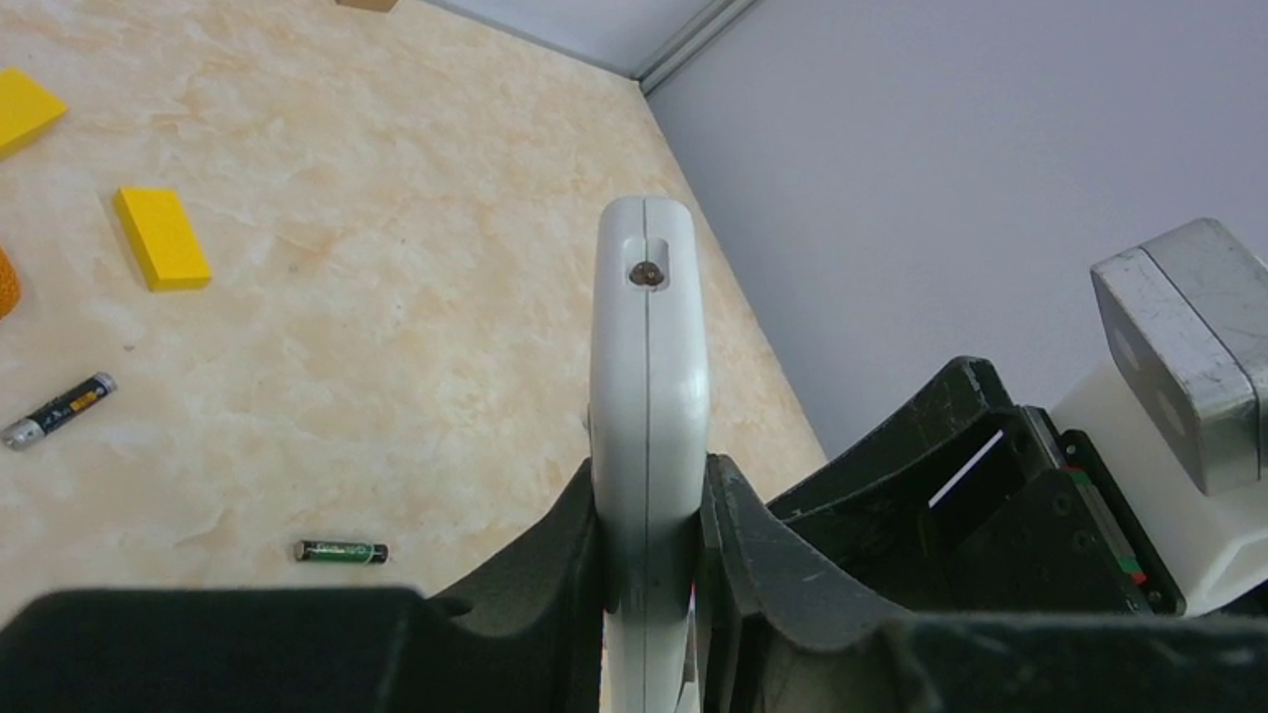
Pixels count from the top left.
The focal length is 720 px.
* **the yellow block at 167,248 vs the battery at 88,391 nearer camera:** battery
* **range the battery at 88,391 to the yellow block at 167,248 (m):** 0.084
